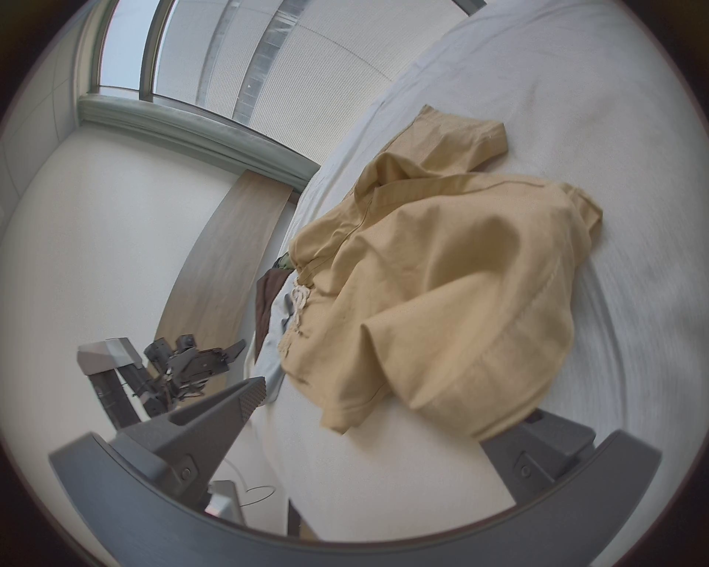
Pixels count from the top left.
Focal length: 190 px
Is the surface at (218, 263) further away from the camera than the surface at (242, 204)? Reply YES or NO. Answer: NO.
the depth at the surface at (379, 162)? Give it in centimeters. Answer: Close to 15.7 cm.
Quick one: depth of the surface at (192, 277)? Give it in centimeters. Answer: It's roughly 80.5 cm from the lens.
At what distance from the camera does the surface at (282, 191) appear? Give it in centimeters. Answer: The surface at (282, 191) sits about 127.3 cm away.
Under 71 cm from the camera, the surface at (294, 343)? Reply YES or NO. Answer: YES.
